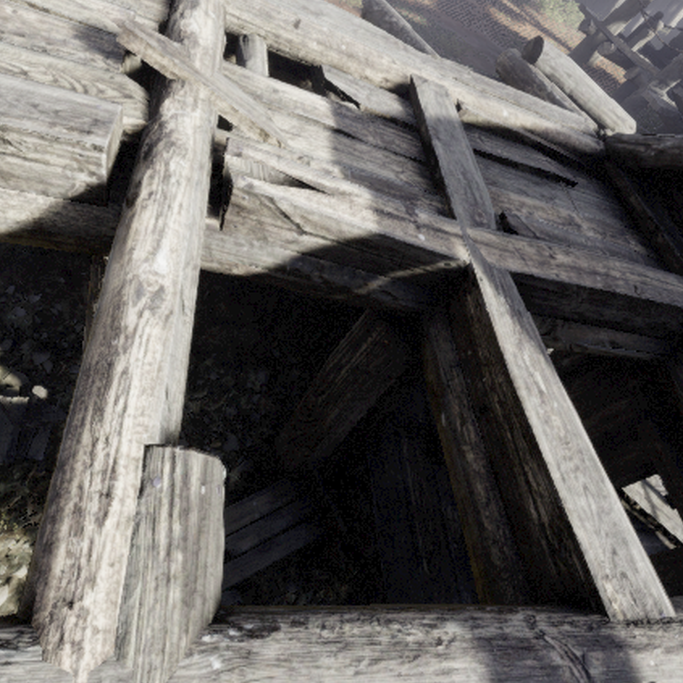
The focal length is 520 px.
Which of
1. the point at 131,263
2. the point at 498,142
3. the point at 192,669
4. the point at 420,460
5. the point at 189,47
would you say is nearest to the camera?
the point at 192,669

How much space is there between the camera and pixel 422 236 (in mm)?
3170

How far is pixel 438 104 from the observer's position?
4277 mm

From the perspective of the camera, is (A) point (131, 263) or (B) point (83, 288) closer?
(A) point (131, 263)

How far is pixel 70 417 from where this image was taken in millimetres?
1866

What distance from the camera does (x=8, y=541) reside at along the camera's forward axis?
5.29 metres

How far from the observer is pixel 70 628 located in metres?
1.48

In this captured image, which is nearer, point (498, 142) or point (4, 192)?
point (4, 192)

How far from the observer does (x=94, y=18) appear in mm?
3105

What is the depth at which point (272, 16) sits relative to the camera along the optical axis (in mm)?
3916

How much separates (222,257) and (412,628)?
7.08 ft

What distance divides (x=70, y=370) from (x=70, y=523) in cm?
491

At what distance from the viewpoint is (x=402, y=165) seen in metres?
3.85

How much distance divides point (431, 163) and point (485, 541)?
2676mm

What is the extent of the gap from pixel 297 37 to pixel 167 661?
4.20 metres

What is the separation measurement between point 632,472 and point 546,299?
245cm

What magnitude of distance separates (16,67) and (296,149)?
1.60 metres

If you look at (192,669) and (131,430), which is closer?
(192,669)

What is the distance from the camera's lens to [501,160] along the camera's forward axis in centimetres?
454

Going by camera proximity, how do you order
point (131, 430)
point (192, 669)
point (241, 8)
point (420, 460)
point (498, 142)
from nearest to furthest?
point (192, 669), point (131, 430), point (241, 8), point (498, 142), point (420, 460)

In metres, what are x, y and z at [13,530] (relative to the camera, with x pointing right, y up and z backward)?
(-3.18, -1.79, -5.34)

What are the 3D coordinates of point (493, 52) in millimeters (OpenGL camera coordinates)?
(4972, 9495, -15851)

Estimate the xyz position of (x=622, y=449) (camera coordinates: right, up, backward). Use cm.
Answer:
(274, -102, -509)
